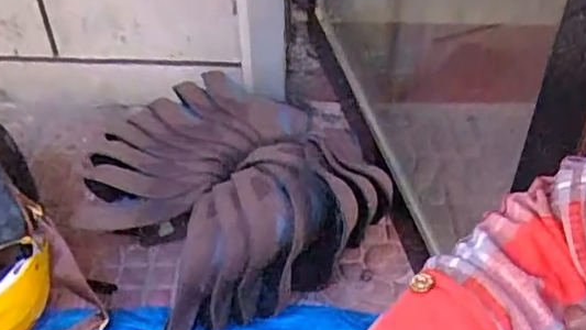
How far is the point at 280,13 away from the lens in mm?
1238

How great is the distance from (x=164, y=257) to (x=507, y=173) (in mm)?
687

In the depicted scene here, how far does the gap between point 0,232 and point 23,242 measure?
32 mm

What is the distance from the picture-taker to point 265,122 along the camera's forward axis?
1.045 metres

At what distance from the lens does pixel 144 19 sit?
45.84 inches

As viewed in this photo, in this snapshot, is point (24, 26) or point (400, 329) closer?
point (400, 329)

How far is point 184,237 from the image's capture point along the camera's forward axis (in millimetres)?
1020

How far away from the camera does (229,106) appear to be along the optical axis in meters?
1.050

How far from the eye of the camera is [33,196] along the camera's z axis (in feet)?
3.015

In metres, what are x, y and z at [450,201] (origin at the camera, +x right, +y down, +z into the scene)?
(0.293, 0.068, 1.144)

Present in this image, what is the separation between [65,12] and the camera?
3.753ft

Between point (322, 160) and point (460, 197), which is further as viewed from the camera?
point (460, 197)

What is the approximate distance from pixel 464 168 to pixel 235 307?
0.577m

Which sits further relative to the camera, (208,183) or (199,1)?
(199,1)

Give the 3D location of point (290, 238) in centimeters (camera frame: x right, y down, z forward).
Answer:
(-0.2, 10.4, 89.4)

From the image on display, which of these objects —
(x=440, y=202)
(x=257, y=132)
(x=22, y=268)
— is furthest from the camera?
(x=440, y=202)

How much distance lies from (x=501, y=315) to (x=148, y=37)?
100.7cm

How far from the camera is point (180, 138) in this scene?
100.3 centimetres

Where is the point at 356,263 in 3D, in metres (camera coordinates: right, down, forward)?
(0.105, 0.160, 1.015)

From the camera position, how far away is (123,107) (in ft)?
4.205

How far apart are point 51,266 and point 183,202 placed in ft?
0.641

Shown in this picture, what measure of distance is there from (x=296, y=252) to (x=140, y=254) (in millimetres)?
275

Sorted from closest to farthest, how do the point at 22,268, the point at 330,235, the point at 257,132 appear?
the point at 22,268 < the point at 330,235 < the point at 257,132
